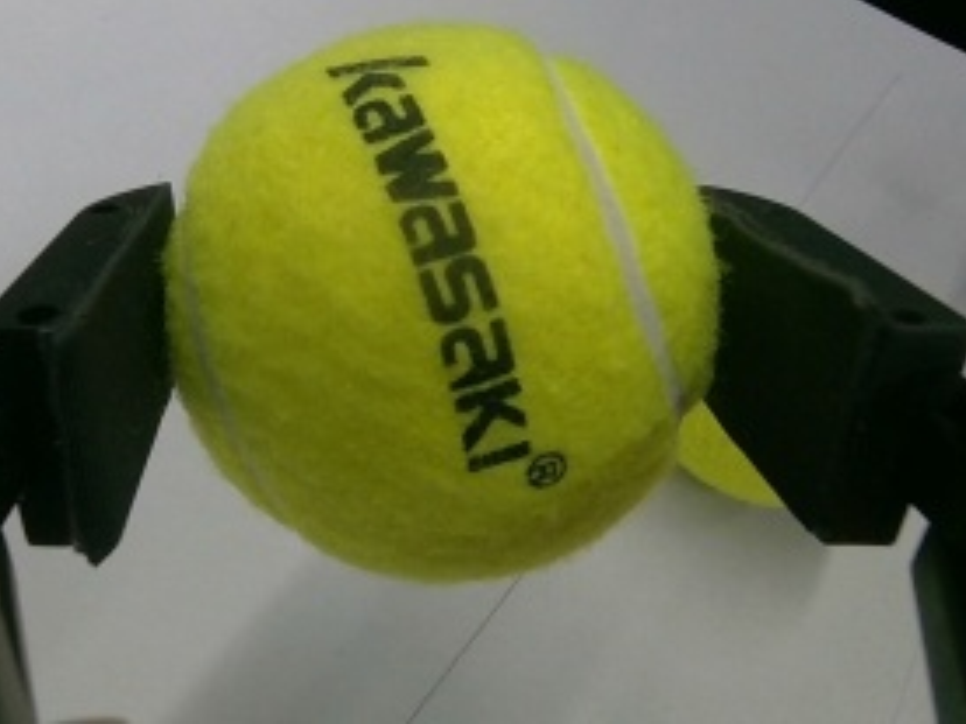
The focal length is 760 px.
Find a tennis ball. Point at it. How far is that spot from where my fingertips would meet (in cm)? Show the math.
Where the fingertips would meet: pixel (415, 271), depth ≈ 10.8 cm
Tennis ball: pixel (439, 260), depth ≈ 5.9 cm
Forward = object depth - fingertip depth = 5.9 - 10.8 = -4.9 cm
Right of the fingertips ≈ 0.0 cm
Down from the fingertips ≈ 0.1 cm
Distance = sqrt(forward^2 + right^2 + down^2) = sqrt((-4.9)^2 + 0.0^2 + 0.1^2) = 4.9 cm
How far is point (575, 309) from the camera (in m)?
0.061
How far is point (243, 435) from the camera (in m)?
0.069
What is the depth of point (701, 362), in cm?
7.5
